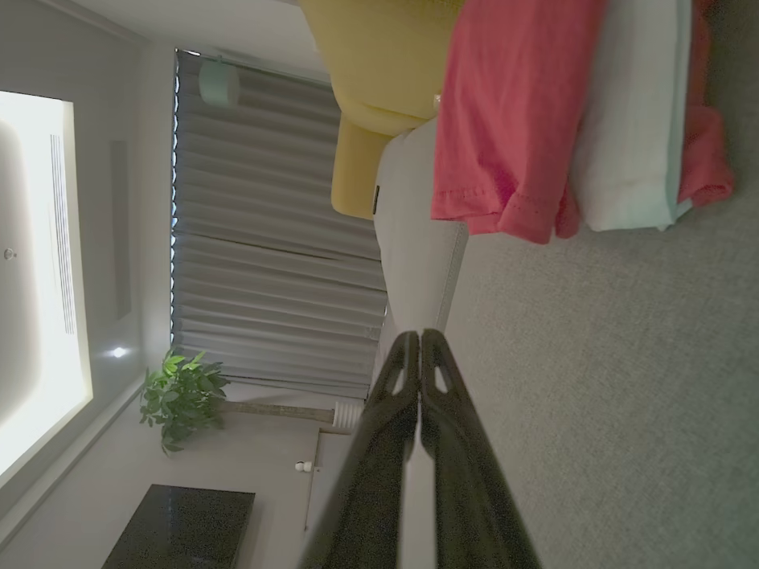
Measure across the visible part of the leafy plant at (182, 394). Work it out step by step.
Real size ≈ 75.9 cm
Opposite edges: (176, 451), (187, 359)
Size in pixels = √((187 − 176)² + (451 − 359)²) = 93 px
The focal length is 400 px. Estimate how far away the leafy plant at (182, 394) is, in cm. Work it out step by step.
Depth = focal length × real size ÷ size in pixels = 400 × 75.9 ÷ 93 = 326.5 cm
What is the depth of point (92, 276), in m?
3.034
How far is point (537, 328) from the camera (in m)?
0.235
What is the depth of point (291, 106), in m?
3.350
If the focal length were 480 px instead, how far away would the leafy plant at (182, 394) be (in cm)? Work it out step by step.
Depth = focal length × real size ÷ size in pixels = 480 × 75.9 ÷ 93 = 391.7 cm
